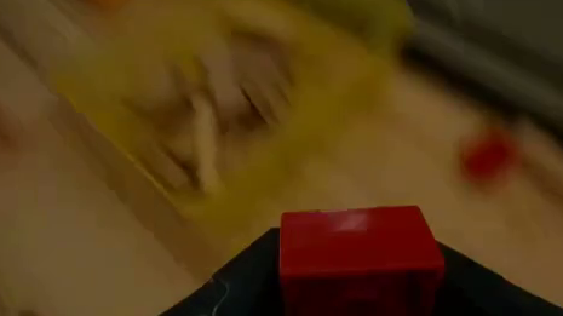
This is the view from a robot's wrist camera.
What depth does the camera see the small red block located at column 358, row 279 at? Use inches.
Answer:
3.0 inches
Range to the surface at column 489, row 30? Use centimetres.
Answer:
40.8 centimetres
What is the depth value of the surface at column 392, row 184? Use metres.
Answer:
0.322 metres
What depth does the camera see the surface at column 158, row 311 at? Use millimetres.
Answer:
290 millimetres
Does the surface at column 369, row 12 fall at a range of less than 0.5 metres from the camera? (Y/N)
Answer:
Y
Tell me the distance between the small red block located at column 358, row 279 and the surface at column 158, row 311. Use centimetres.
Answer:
25.5 centimetres
